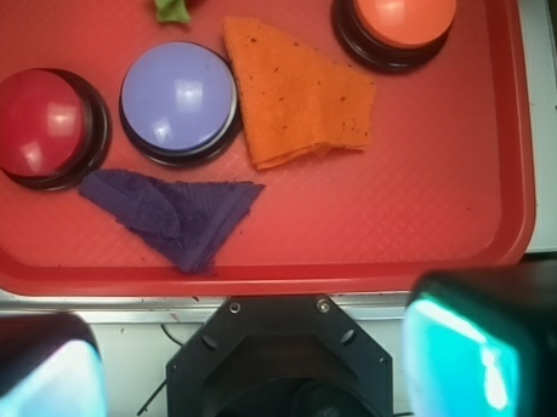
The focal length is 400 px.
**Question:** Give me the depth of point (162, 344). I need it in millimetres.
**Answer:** roughly 274 millimetres

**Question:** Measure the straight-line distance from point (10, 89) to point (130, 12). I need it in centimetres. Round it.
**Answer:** roughly 10 centimetres

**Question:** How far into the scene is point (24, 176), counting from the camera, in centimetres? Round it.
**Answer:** roughly 24 centimetres

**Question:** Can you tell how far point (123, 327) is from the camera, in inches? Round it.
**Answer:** roughly 11 inches

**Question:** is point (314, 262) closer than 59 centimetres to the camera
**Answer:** yes

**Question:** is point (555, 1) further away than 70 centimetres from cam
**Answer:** no

